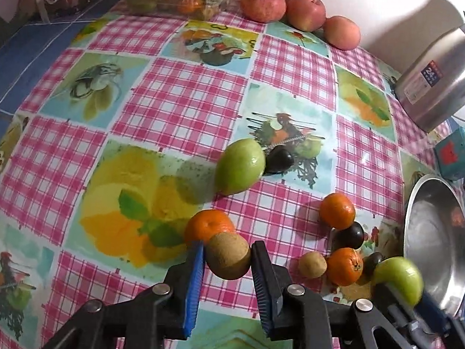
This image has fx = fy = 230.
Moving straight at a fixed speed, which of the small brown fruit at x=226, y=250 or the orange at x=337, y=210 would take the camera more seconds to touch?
the orange
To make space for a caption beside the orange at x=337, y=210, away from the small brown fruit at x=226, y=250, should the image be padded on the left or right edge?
right
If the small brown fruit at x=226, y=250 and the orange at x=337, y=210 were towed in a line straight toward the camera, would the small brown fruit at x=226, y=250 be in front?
yes
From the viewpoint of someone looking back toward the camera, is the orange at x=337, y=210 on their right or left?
left
